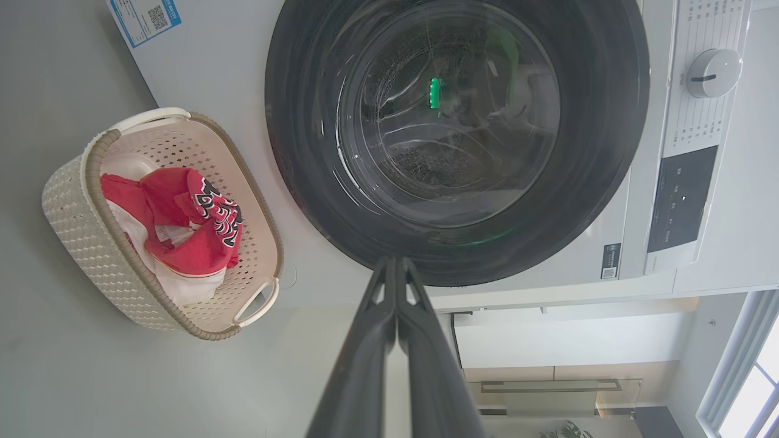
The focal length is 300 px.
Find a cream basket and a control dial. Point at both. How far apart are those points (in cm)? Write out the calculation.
Cream basket: at (78, 213), depth ≈ 28.5 cm
Control dial: at (711, 73), depth ≈ 28.9 cm
Difference across the image ≈ 65.5 cm
Depth difference = 28.9 - 28.5 = 0.4 cm
Total distance = √(difference across the image² + depth difference²) = √(65.5² + 0.4²) = 65.5 cm
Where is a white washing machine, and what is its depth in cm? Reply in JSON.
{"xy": [218, 91], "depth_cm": 42.4}
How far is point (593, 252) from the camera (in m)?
0.411
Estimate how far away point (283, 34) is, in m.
0.353
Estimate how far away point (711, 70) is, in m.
0.288
